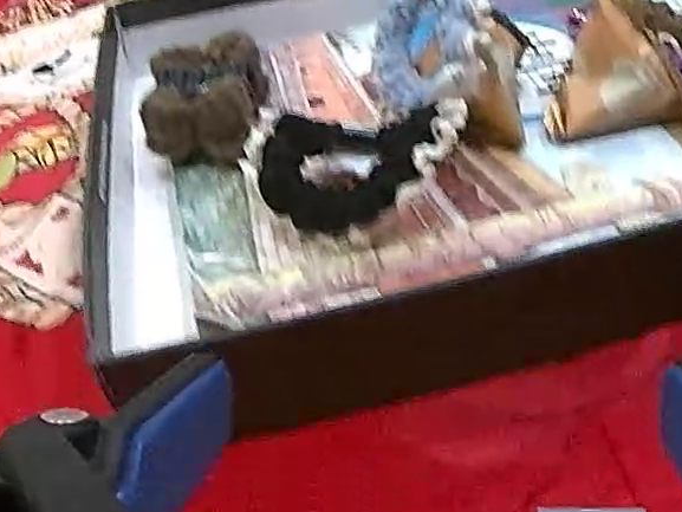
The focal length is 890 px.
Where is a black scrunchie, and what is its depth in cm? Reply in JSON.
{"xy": [320, 209], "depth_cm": 27.8}
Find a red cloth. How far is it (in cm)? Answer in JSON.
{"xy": [406, 509], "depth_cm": 21.0}
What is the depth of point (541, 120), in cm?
33.8
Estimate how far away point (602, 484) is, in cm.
21.2
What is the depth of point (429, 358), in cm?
23.0
